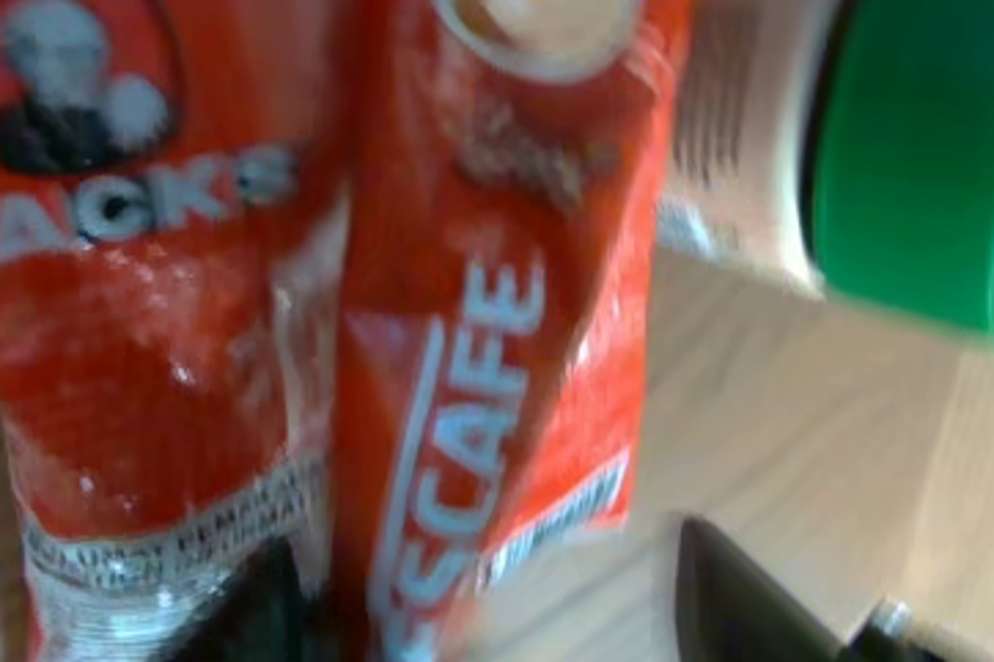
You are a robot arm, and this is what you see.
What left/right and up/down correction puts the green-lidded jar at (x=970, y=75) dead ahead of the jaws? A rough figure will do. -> Right: 0.06 m; up: 0.05 m.
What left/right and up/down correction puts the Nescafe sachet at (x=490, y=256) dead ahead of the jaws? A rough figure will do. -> Right: 0.00 m; up: 0.04 m.
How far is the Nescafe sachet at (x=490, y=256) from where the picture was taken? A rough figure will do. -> 0.09 m.
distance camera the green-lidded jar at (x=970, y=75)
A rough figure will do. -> 0.10 m.
